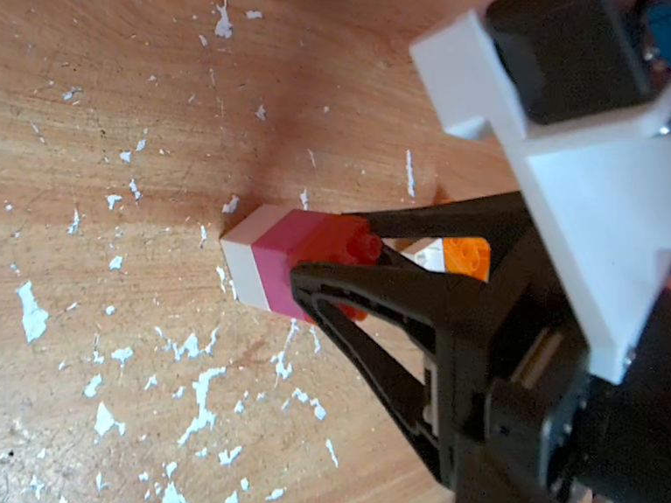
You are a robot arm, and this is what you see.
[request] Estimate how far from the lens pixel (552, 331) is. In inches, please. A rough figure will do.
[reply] around 7in
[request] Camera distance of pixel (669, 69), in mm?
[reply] around 159mm
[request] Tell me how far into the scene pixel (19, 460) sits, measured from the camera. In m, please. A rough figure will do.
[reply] around 0.20m
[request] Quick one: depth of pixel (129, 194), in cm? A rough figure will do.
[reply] around 22cm
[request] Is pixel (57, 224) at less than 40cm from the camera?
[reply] yep
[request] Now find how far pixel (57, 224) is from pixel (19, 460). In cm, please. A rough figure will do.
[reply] around 8cm
